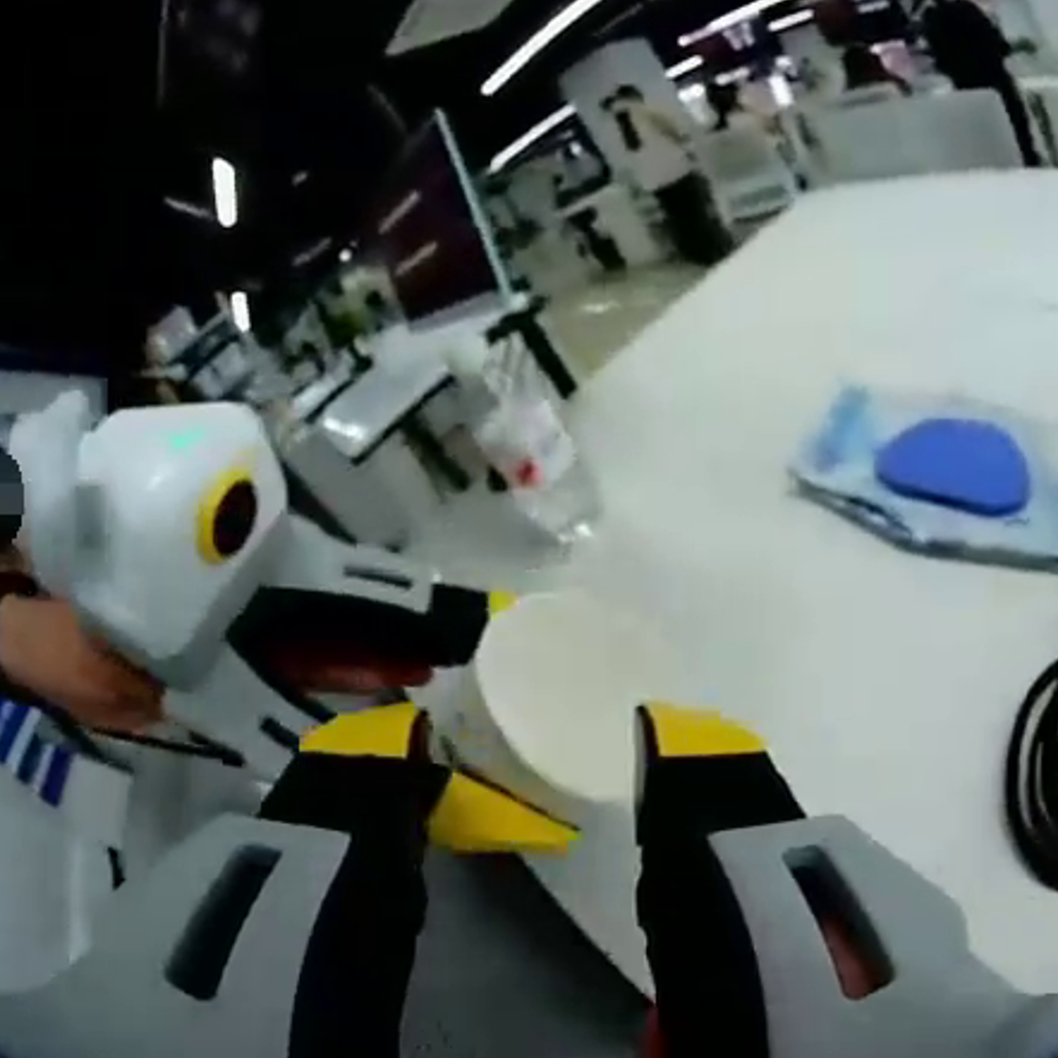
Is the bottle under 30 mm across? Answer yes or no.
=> No.
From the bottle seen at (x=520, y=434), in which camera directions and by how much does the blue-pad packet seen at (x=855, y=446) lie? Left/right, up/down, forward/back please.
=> Right: 222 mm / down: 9 mm / back: 65 mm.
